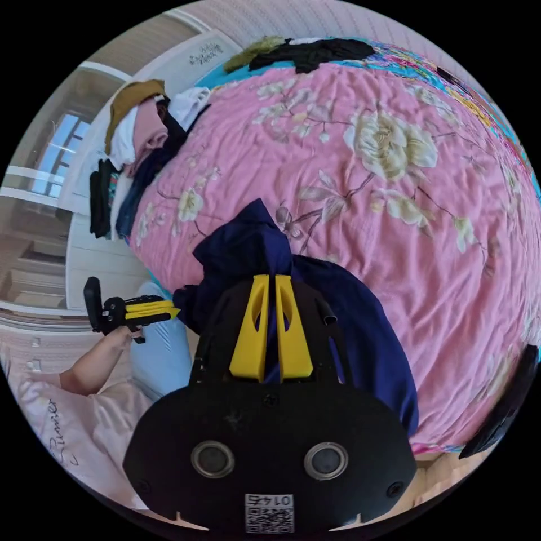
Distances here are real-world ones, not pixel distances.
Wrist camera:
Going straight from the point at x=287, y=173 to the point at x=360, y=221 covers 131 mm.
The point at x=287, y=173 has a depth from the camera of 211 mm.
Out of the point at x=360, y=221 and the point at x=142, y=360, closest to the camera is the point at x=360, y=221.
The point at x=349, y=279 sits 153 mm from the camera.
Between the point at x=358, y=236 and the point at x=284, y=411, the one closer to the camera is the point at x=284, y=411.
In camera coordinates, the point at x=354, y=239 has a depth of 164 mm.
